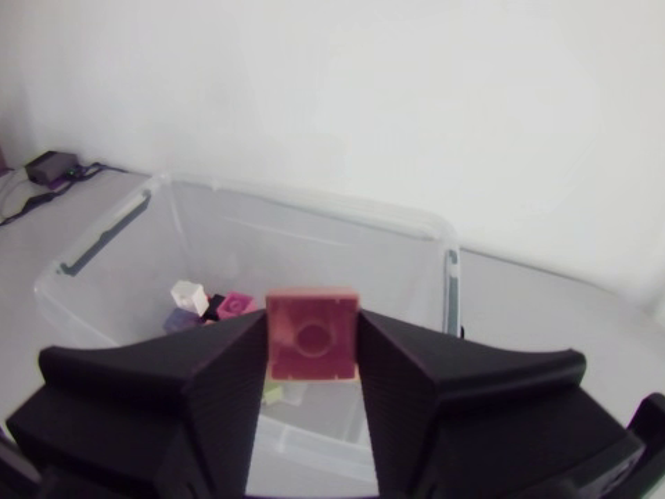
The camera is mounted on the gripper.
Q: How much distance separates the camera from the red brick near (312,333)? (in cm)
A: about 10 cm
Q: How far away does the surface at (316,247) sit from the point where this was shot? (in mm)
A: about 277 mm
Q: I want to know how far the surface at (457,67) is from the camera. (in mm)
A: about 336 mm
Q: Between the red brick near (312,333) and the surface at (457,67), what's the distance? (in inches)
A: about 15 in
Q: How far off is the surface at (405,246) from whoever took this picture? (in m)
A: about 0.25 m
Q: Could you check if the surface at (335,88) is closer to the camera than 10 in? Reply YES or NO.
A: NO
